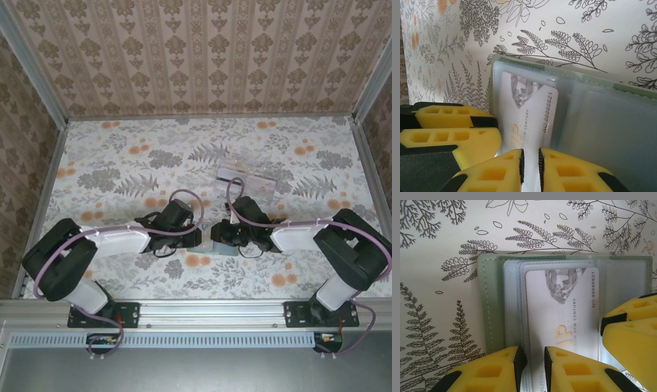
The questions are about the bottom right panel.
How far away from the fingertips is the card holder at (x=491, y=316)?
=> 3 cm
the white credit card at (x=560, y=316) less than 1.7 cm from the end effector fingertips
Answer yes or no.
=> no
